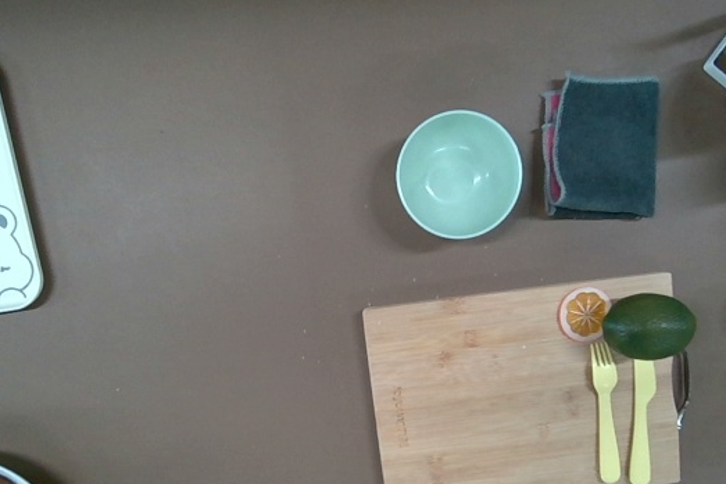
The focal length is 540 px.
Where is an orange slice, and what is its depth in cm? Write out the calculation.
Pixel: (586, 305)
Endpoints: (575, 341), (590, 287)
Apparent size = √((590 - 575)² + (341 - 287)²) = 56 px
Real size ≈ 5.8 cm
Depth = focal length × real size / apparent size = 540 × 5.8 / 56 = 55.9 cm
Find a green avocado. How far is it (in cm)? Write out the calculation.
Pixel: (647, 326)
Endpoints: (649, 293), (649, 359)
Apparent size = 359 - 293 = 66 px
Real size ≈ 6.5 cm
Depth = focal length × real size / apparent size = 540 × 6.5 / 66 = 53.2 cm
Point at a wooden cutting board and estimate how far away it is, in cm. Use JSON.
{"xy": [483, 395], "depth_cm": 57.7}
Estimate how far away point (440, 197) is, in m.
0.55
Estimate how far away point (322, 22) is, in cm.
54.0
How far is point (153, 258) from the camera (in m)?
0.57
